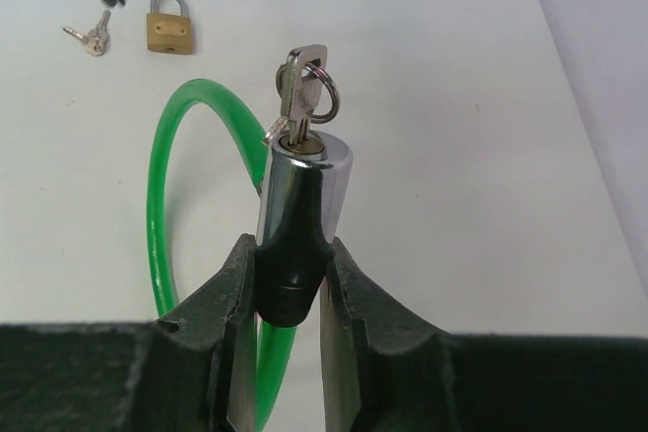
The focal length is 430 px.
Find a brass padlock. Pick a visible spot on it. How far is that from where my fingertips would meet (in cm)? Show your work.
Where the fingertips would meet: at (293, 244), depth ≈ 14.9 cm
Brass padlock: at (167, 28), depth ≈ 35.8 cm
Forward = object depth − fingertip depth = 35.8 − 14.9 = 20.9 cm
Right of the fingertips ≈ -10.9 cm
Down from the fingertips ≈ -15.9 cm
Straight-line distance = √(forward² + right² + down²) = √(20.9² + (-10.9)² + (-15.9)²) = 28.4 cm
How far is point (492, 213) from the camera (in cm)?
45.4
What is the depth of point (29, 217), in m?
0.298
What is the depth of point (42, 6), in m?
0.337
